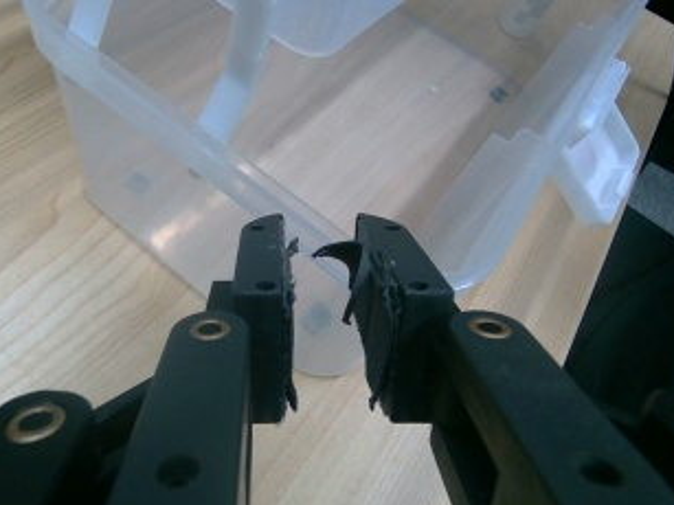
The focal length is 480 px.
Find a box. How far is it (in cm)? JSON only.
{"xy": [407, 115], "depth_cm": 33.0}
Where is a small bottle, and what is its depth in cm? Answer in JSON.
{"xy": [525, 23], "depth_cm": 39.3}
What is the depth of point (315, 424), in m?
0.211
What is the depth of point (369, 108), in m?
0.324
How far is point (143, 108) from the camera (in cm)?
15.0
